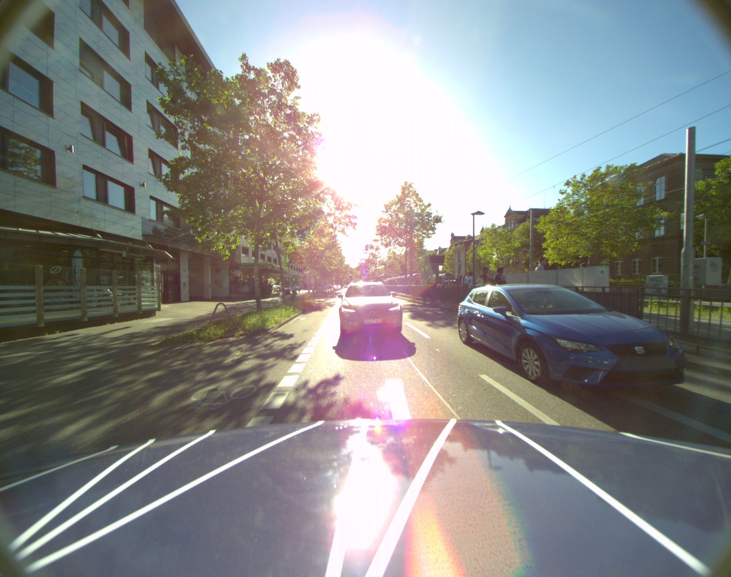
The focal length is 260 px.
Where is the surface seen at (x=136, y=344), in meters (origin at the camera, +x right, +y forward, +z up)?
(-6.48, 7.23, -1.49)

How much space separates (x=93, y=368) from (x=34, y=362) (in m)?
1.70

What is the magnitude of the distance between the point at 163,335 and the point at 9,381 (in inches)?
161

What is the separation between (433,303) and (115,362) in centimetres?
1550

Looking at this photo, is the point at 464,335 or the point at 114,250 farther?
the point at 114,250

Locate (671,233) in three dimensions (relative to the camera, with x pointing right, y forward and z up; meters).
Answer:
(36.64, 30.83, 6.98)

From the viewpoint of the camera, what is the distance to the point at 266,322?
33.2 ft

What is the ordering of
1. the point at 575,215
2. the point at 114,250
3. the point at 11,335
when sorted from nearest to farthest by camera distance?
the point at 11,335
the point at 114,250
the point at 575,215

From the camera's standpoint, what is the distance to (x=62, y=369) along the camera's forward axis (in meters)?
5.13

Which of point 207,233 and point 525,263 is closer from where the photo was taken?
point 207,233

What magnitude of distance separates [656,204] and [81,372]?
51959 millimetres

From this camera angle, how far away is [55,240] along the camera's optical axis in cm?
1058

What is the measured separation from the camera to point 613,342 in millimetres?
3525

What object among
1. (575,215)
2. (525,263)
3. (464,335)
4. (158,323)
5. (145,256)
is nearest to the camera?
(464,335)

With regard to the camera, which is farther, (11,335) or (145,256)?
(145,256)

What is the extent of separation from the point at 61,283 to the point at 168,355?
31.5 ft

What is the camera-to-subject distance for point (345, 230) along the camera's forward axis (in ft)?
43.3

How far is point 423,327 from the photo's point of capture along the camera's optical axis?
9.80 metres

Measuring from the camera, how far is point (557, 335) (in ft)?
12.5

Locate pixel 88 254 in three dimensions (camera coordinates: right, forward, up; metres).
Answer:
(-13.24, 12.20, 1.75)

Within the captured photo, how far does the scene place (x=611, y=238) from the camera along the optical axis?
103 ft

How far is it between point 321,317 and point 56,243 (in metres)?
11.6

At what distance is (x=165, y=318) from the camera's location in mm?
12505
